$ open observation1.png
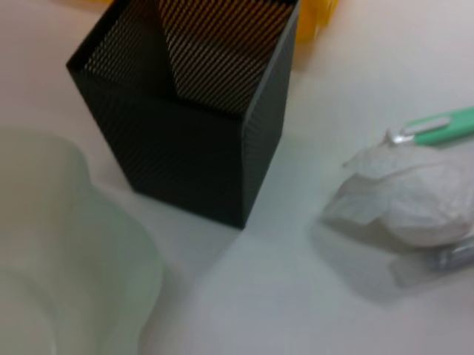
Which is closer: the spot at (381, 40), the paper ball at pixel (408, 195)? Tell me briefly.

The paper ball at pixel (408, 195) is nearer the lens.

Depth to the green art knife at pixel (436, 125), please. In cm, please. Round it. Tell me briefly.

Its depth is about 27 centimetres.

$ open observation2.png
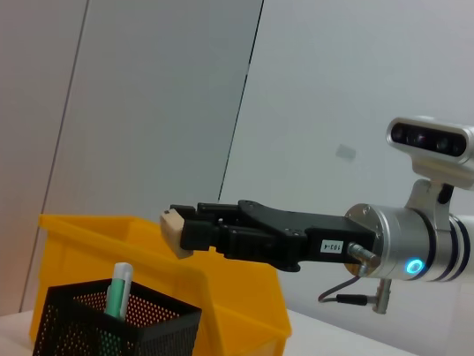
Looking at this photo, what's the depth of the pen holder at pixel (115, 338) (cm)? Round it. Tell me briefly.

I'd say 30 centimetres.

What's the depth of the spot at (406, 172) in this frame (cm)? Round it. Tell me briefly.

It's about 86 centimetres away.

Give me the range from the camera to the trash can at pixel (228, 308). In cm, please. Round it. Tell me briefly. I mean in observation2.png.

The trash can at pixel (228, 308) sits about 55 centimetres away.

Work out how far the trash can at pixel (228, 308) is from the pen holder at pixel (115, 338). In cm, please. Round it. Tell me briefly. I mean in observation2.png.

That's roughly 26 centimetres.

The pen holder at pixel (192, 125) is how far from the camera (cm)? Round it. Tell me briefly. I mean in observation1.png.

It's 17 centimetres away.

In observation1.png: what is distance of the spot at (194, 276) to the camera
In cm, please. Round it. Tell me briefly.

24 centimetres, roughly.

